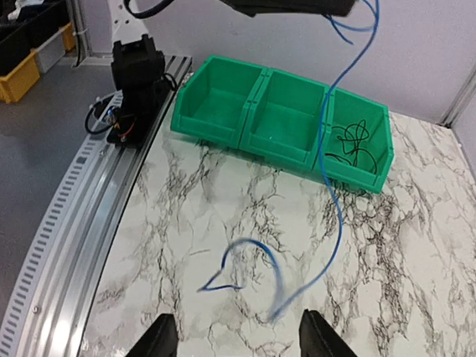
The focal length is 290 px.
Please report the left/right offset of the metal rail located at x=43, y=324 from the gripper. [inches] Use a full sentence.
To be in line with the metal rail located at x=43, y=324, the fingertips should slide 9.8 in left.

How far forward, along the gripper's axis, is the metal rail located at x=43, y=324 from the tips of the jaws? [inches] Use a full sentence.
The remaining forward travel before the fingers are even with the metal rail located at x=43, y=324 is 4.5 in.

